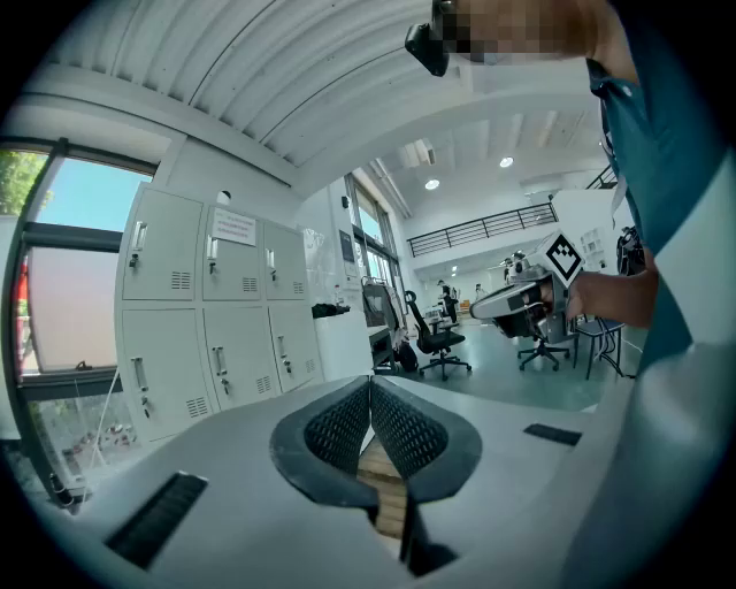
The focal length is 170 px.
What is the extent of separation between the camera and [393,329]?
2.745 m

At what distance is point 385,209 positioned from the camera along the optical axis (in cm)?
639.9

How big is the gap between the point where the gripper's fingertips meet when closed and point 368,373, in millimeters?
1423

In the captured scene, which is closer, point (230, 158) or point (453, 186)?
point (230, 158)

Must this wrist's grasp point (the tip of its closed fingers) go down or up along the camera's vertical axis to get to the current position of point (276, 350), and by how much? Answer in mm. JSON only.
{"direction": "down", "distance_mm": 241}

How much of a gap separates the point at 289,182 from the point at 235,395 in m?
2.008

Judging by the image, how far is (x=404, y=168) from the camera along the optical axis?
16.688 feet

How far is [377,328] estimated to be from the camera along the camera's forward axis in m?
2.143

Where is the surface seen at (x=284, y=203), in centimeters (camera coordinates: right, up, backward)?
(-88.3, 92.8, -162.8)

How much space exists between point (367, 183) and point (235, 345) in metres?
5.691

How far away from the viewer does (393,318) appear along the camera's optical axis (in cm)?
280.3

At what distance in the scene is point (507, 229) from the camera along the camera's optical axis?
554.7 centimetres

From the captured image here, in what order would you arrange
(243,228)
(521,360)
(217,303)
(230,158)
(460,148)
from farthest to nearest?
(460,148)
(521,360)
(230,158)
(243,228)
(217,303)

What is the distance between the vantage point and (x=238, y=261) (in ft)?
2.250

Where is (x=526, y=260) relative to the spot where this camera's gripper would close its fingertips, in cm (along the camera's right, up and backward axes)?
(25.5, 10.3, -11.8)

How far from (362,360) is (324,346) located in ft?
1.402

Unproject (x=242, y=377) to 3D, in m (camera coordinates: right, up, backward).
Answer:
(-0.520, -0.363, -0.581)

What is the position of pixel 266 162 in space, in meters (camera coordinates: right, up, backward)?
(-1.010, 1.270, -1.350)

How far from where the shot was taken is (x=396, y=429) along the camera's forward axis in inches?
2.90

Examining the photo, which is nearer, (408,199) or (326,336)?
(326,336)

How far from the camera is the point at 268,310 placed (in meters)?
0.783

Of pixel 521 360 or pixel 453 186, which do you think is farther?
pixel 453 186

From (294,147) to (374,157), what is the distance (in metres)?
0.841

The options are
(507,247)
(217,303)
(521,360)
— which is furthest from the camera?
(507,247)

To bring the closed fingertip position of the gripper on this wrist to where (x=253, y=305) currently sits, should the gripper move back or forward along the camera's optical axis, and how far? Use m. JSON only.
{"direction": "forward", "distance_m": 0.609}

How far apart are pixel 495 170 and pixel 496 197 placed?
1.058m

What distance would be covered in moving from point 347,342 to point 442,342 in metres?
1.391
